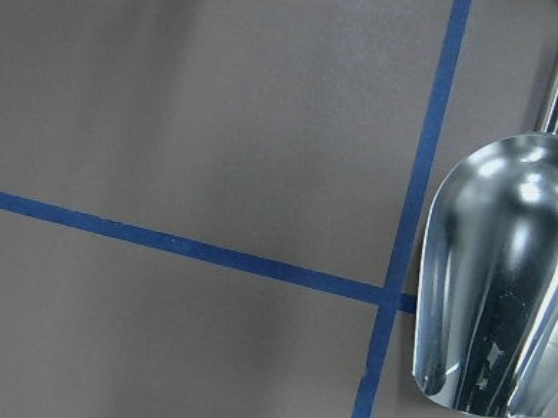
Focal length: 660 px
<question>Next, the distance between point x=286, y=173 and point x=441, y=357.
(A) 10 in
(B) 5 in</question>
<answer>(B) 5 in</answer>
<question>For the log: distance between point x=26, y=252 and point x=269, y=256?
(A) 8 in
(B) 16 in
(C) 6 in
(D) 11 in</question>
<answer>(C) 6 in</answer>
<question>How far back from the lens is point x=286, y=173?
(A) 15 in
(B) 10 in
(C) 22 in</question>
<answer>(A) 15 in</answer>
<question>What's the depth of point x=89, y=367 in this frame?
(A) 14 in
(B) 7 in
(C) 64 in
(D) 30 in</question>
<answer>(A) 14 in</answer>
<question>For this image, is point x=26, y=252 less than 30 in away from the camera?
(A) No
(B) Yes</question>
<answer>(B) Yes</answer>
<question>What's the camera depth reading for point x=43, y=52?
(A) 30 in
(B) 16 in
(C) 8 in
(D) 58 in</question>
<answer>(B) 16 in</answer>
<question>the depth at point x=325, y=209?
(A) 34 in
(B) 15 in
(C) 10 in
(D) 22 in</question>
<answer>(B) 15 in</answer>
